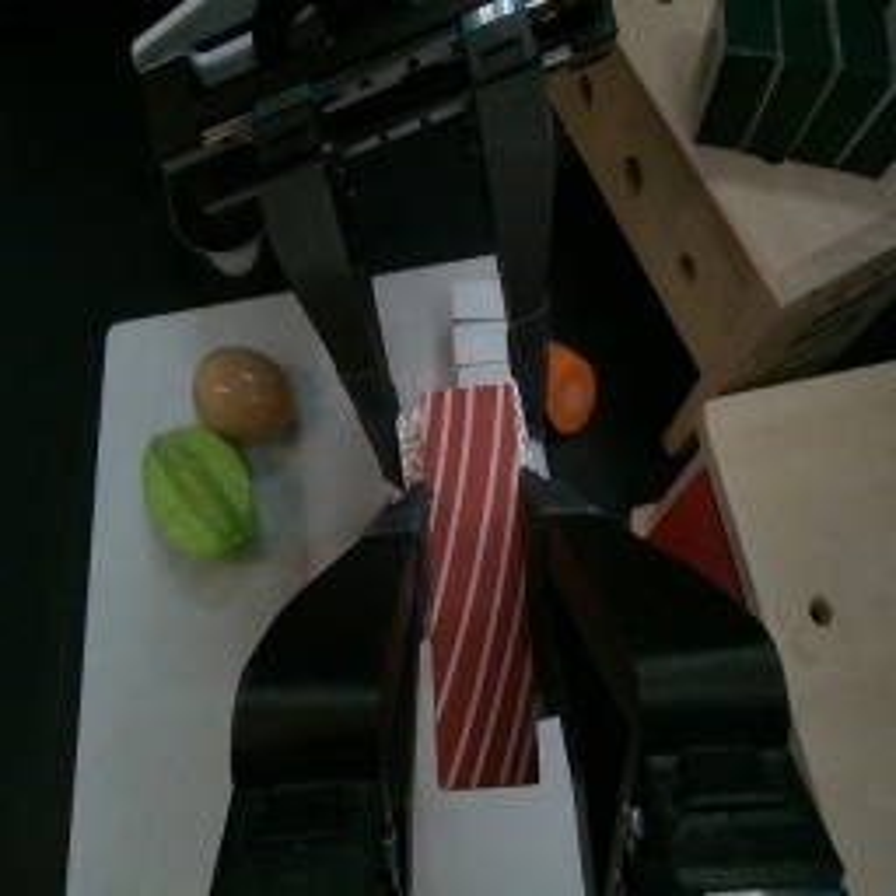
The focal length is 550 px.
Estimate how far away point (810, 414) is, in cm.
22.4
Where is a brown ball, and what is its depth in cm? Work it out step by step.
Location: (239, 393)
Endpoints: (194, 393), (288, 393)
Apparent size = 288 − 194 = 94 px
Physical size ≈ 5.3 cm
Distance = focal length × physical size ÷ apparent size = 550 × 5.3 ÷ 94 = 31.0 cm
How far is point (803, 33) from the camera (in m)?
0.21
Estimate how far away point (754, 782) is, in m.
0.07
